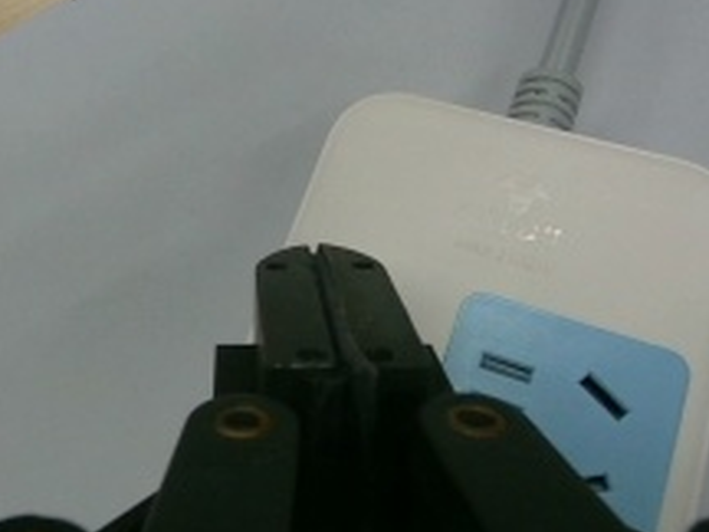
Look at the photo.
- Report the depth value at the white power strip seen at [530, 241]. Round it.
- Around 0.12 m.
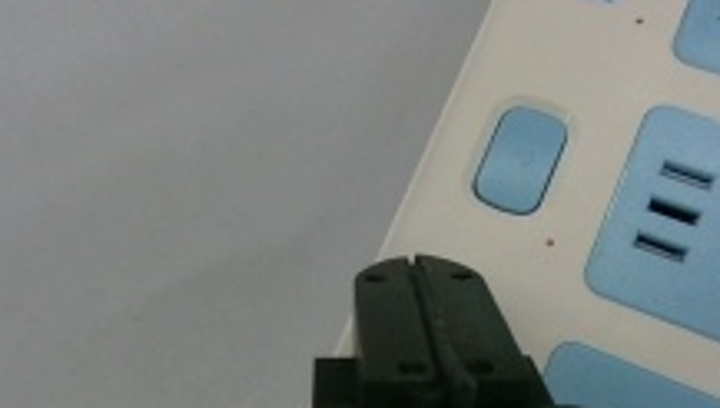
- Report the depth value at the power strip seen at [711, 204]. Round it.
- Around 0.11 m.
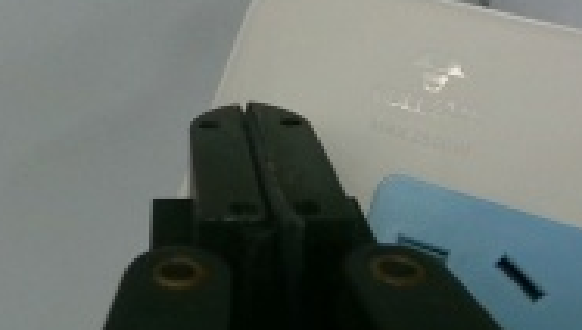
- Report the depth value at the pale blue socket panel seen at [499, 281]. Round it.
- Around 0.11 m.
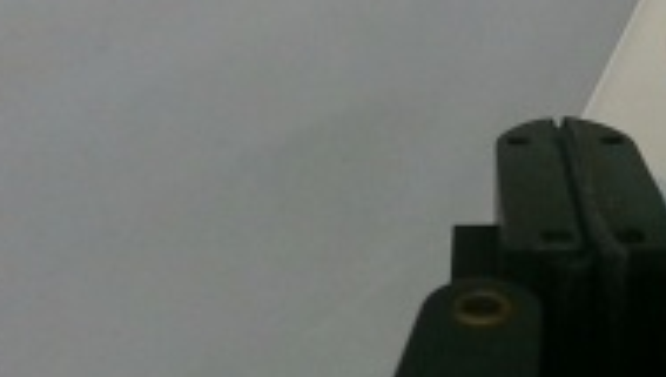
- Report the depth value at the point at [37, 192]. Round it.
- Around 0.20 m.
